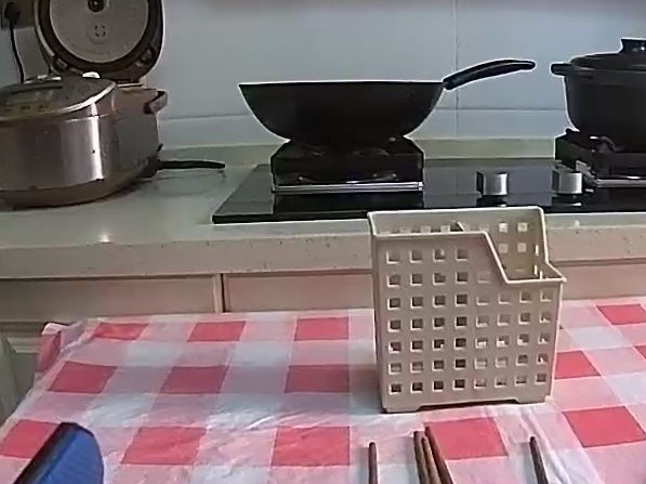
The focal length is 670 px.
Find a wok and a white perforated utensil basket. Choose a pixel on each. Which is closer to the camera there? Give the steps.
Wok: pixel (312, 113), depth ≈ 92.2 cm
White perforated utensil basket: pixel (467, 288), depth ≈ 50.8 cm
Depths: 50.8 < 92.2
Closer to the camera: white perforated utensil basket
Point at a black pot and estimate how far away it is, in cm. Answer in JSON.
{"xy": [630, 97], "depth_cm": 93.8}
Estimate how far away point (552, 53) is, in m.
1.29
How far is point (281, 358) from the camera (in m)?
0.64
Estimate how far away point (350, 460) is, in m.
0.47
